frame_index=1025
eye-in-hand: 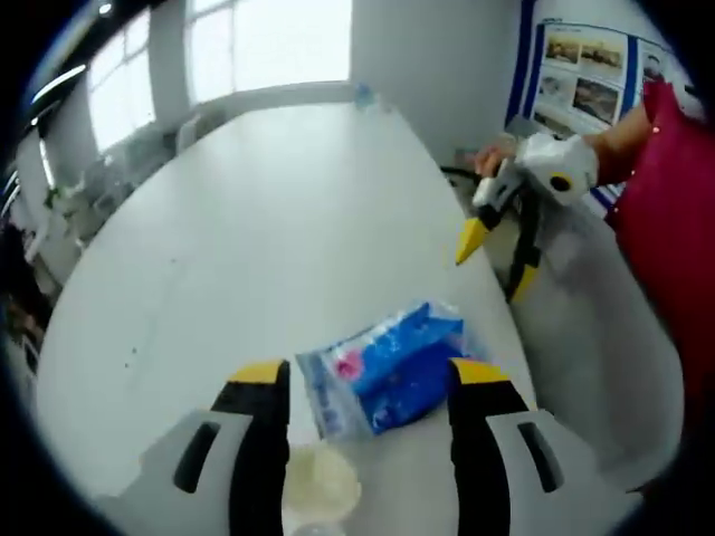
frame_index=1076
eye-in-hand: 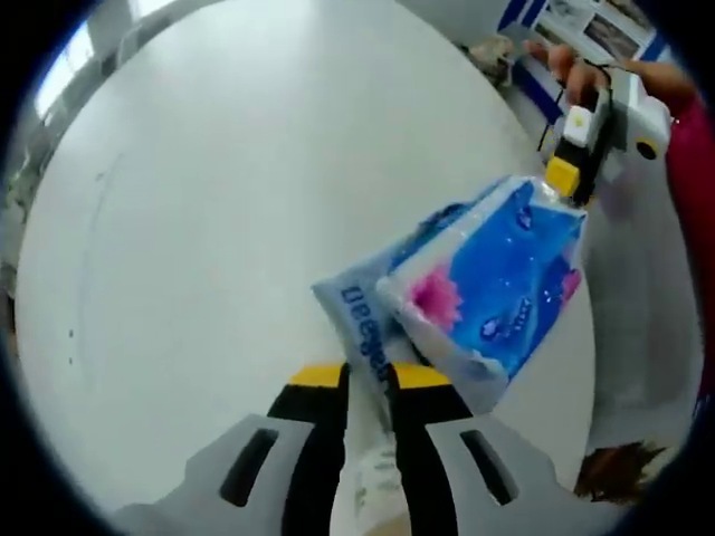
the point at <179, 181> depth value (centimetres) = 15
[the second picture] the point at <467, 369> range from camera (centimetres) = 10
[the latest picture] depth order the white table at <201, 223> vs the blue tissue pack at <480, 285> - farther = white table
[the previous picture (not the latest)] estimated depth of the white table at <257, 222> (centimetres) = 44
